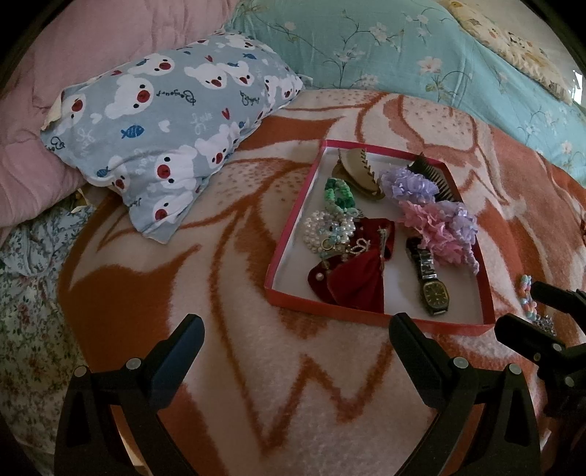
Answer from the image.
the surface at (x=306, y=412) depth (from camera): 0.153 m
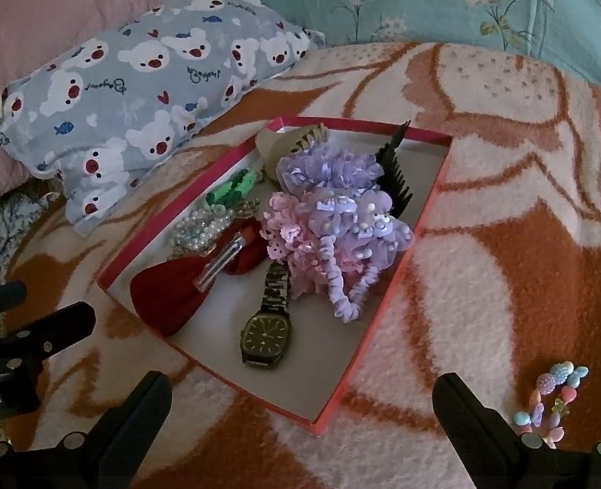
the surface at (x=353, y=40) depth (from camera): 0.483 m
